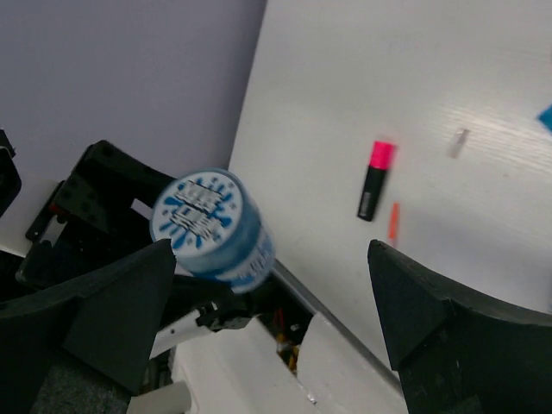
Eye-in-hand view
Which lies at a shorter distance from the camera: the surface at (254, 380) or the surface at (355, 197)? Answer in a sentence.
Of the surface at (254, 380) and the surface at (355, 197), the shallower in depth is the surface at (355, 197).
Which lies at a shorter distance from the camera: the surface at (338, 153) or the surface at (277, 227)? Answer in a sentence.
Of the surface at (338, 153) and the surface at (277, 227), the shallower in depth is the surface at (338, 153).
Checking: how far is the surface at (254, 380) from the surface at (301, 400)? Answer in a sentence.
The Euclidean distance from the surface at (254, 380) to the surface at (301, 400) measures 143 millimeters.
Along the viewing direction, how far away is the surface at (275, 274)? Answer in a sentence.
In camera coordinates, the surface at (275, 274) has a depth of 609 millimeters.
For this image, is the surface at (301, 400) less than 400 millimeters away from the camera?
No
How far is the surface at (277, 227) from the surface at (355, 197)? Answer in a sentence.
The segment joining the surface at (277, 227) and the surface at (355, 197) has a length of 187 millimeters.
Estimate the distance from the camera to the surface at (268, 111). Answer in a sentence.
The distance from the camera to the surface at (268, 111) is 627 millimeters.
